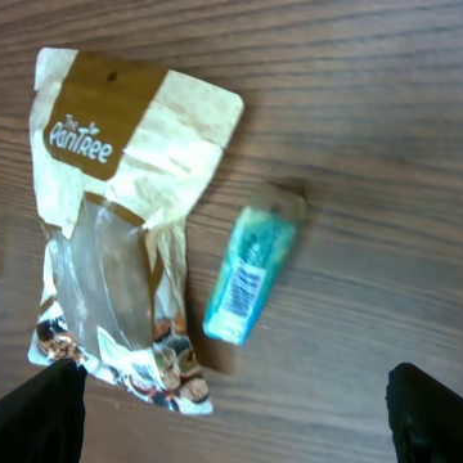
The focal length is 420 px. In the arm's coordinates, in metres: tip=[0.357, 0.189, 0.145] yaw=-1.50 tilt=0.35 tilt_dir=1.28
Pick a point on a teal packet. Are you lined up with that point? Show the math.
Teal packet: at (264, 236)
Going straight down, the gripper lands at: (335, 214)
Offset right in the image ≈ -0.027 m
Offset up in the image ≈ 0.000 m
Image right, in the arm's axes = (cos(yaw), sin(yaw)) = (cos(-1.50), sin(-1.50)) = (0.071, -0.997)
Image up, in the arm's axes = (-sin(yaw), cos(yaw)) = (0.997, 0.071)
Move = offset right × image right + offset up × image up = -0.027 × (0.071, -0.997) + 0.000 × (0.997, 0.071) = (-0.002, 0.027) m
Target = tip + move = (0.357, 0.189) + (-0.002, 0.027) = (0.355, 0.216) m
Length of the move = √((-0.002)² + 0.027²) = 0.027 m
Lined up (within 0.02 m)? 0.027 ≥ 0.02, so no
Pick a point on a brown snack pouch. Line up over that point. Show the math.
Brown snack pouch: at (135, 124)
Going straight down, the gripper lands at: (335, 214)
Offset right in the image ≈ -0.097 m
Offset up in the image ≈ 0.049 m
Image right, in the arm's axes = (cos(yaw), sin(yaw)) = (cos(-1.50), sin(-1.50)) = (0.071, -0.997)
Image up, in the arm's axes = (-sin(yaw), cos(yaw)) = (0.997, 0.071)
Move = offset right × image right + offset up × image up = -0.097 × (0.071, -0.997) + 0.049 × (0.997, 0.071) = (0.042, 0.100) m
Target = tip + move = (0.357, 0.189) + (0.042, 0.100) = (0.399, 0.289) m
Length of the move = √(0.042² + 0.100²) = 0.108 m
Already lined up (within 0.02 m)? 0.108 ≥ 0.02, so no
